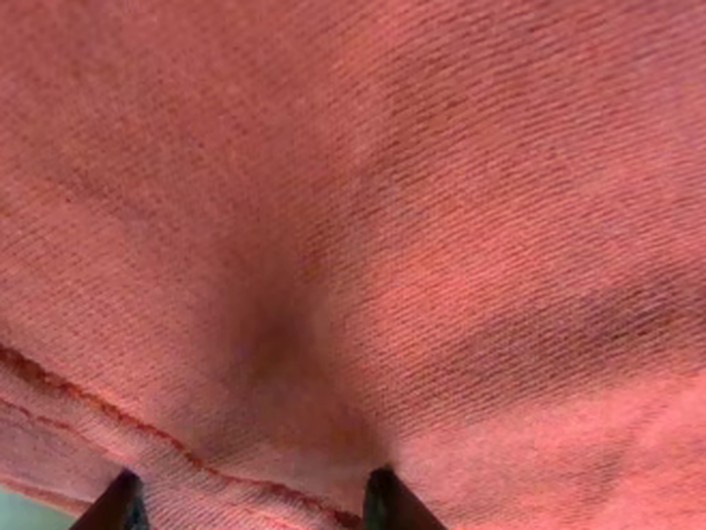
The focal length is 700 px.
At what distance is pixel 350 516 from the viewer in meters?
0.096

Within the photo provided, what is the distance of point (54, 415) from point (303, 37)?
0.176 ft

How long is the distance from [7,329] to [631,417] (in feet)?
0.240

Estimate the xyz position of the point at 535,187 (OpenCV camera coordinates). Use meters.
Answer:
(0.017, -0.007, 0.070)

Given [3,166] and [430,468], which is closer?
[3,166]

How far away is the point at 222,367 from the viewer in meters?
0.080

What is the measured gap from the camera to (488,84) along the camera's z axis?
6.3cm

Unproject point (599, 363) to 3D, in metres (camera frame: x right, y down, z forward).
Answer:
(0.027, 0.011, 0.082)

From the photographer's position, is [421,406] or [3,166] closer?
[3,166]

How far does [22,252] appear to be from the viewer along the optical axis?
0.221 ft

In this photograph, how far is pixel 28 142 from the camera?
6.0 cm

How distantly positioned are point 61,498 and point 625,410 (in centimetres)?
7.2

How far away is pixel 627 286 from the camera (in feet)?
0.254

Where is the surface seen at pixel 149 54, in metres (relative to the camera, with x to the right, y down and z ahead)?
(-0.017, -0.018, 0.057)

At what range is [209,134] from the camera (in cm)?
6.2

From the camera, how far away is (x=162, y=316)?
0.245ft

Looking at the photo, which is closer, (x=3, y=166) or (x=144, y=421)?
(x=3, y=166)

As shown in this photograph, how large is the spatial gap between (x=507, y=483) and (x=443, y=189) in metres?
0.045

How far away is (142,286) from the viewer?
0.072 metres

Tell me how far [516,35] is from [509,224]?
0.062 feet
